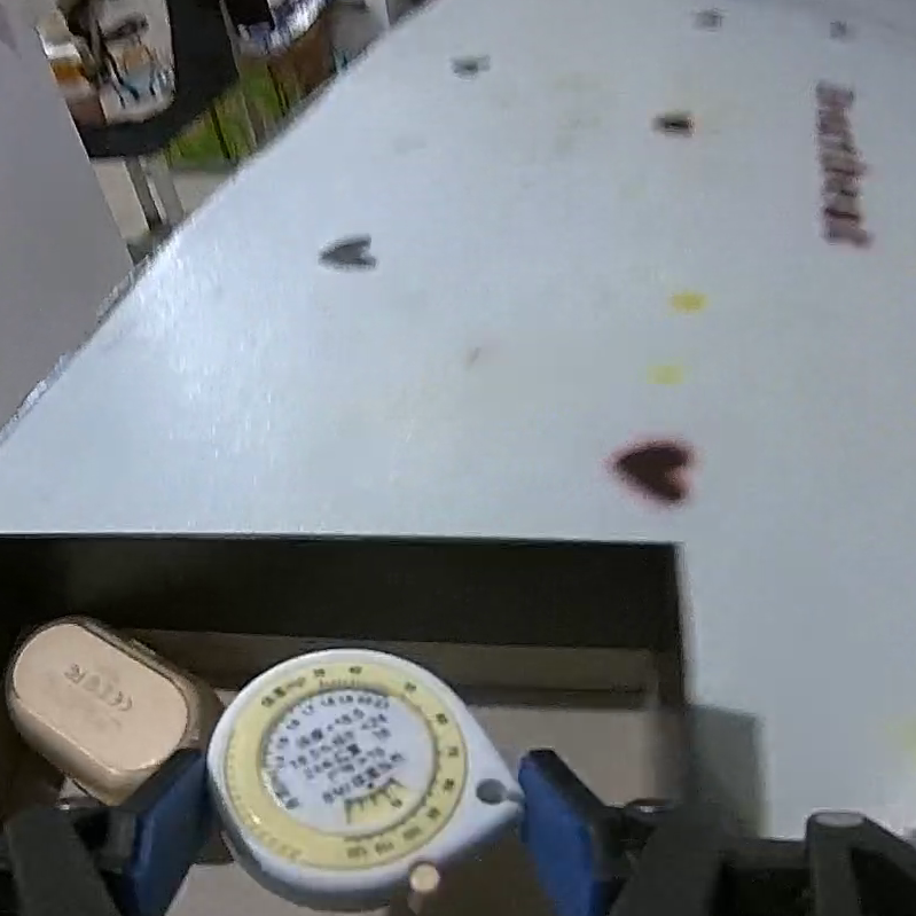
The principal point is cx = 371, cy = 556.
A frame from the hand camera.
1. Camera-frame coordinates of the round tape measure (x right, y down, z forward), in millimeters?
(-2, 34, 127)
